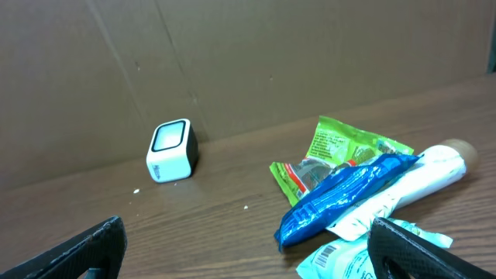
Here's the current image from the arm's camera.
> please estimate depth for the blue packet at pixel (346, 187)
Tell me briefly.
The blue packet at pixel (346, 187) lies at roughly 28.8 centimetres from the camera.
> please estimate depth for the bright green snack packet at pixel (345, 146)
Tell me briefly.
The bright green snack packet at pixel (345, 146) lies at roughly 38.4 centimetres from the camera.
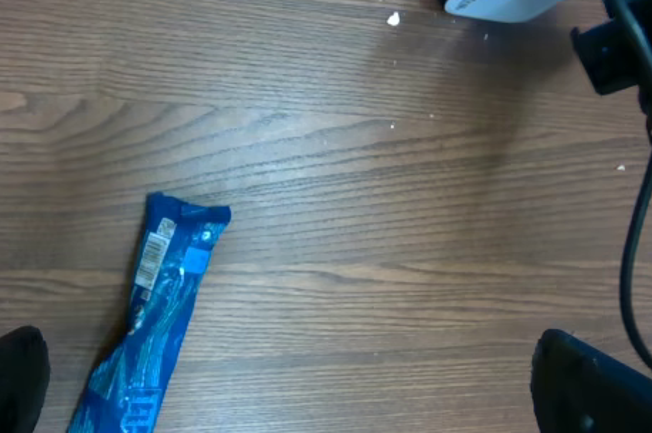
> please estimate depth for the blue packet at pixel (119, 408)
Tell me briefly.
The blue packet at pixel (119, 408) lies at roughly 31.0 centimetres from the camera.
